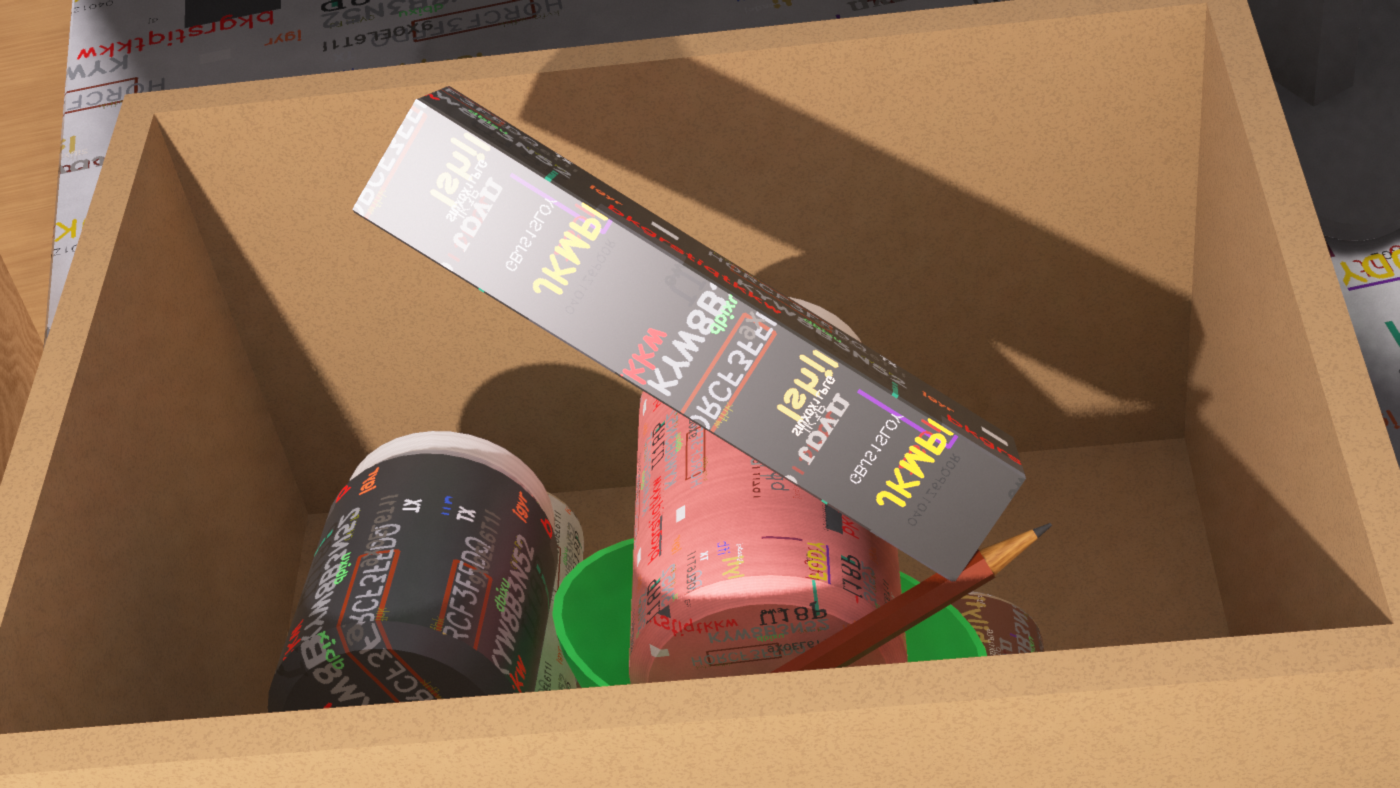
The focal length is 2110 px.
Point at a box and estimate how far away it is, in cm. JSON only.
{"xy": [693, 330], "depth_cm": 60.6}
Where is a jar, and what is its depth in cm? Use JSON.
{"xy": [424, 581], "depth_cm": 66.0}
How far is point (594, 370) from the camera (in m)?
0.847
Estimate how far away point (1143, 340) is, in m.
0.836
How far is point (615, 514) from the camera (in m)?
0.885
